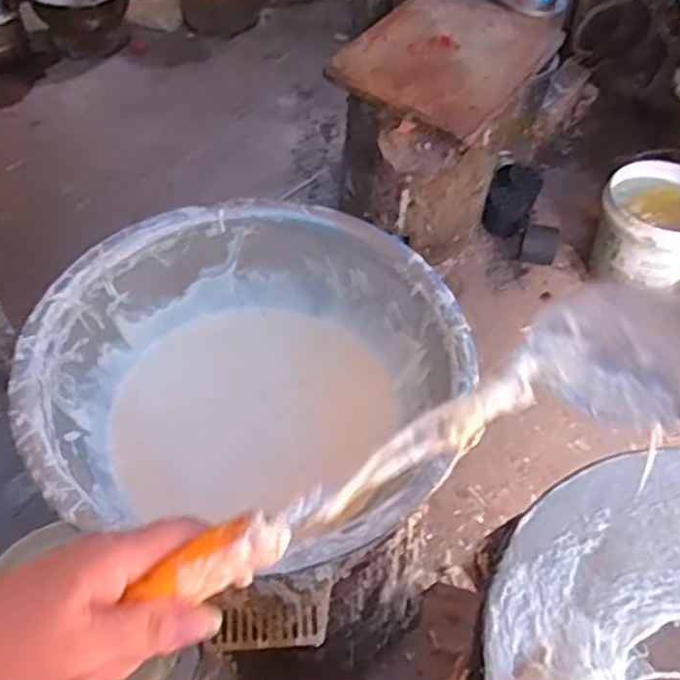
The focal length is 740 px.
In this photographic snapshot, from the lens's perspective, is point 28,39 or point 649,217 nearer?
point 649,217

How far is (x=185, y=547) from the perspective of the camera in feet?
1.12

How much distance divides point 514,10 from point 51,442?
151.9 cm

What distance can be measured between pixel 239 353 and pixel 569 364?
642mm

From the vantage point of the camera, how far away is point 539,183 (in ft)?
6.64

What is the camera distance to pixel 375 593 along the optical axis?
1.01 metres

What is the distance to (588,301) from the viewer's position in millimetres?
350

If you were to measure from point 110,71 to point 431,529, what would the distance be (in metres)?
1.89

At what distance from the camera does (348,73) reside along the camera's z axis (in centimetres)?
157.7

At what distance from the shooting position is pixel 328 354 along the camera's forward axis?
0.96 metres

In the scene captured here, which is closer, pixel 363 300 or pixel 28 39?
pixel 363 300

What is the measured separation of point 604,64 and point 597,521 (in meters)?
2.38

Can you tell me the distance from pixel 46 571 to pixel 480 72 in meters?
1.53

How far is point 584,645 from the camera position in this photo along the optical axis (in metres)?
0.49

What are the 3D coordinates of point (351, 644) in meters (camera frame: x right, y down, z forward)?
(0.017, 0.465, 1.125)

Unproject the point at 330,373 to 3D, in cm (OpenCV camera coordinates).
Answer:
(-1.2, 4.3, 96.2)

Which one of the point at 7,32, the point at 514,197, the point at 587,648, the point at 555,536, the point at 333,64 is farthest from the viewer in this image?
the point at 7,32

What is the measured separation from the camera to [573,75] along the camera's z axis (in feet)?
7.71

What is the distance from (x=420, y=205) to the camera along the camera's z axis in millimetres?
1724

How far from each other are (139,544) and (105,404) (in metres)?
0.64

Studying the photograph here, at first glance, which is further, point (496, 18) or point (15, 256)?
point (15, 256)

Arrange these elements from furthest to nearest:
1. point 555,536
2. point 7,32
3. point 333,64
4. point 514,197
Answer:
point 7,32 → point 514,197 → point 333,64 → point 555,536

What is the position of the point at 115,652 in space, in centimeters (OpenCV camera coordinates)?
(-9.7, 13.5, 32.2)
